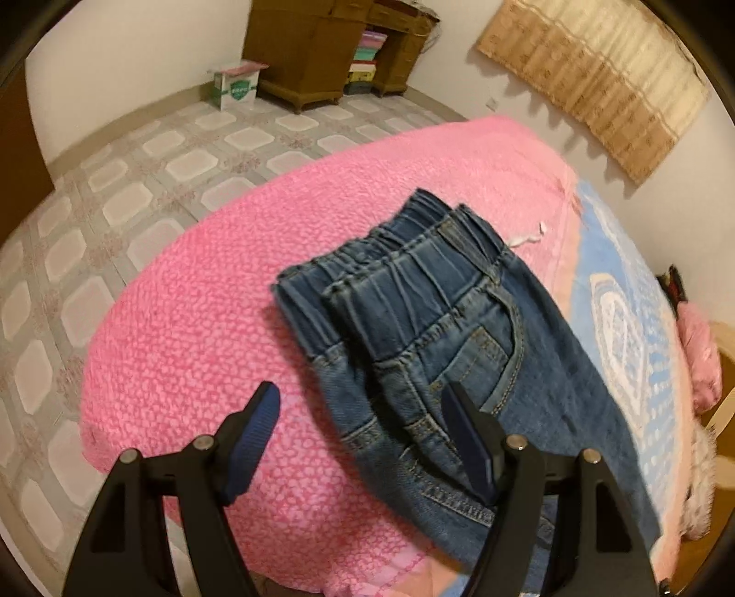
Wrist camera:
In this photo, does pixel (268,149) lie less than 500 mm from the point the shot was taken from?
Nope.
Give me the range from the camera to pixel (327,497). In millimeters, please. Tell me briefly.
It's about 144 mm away.
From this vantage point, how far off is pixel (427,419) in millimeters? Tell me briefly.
That's 150 mm.
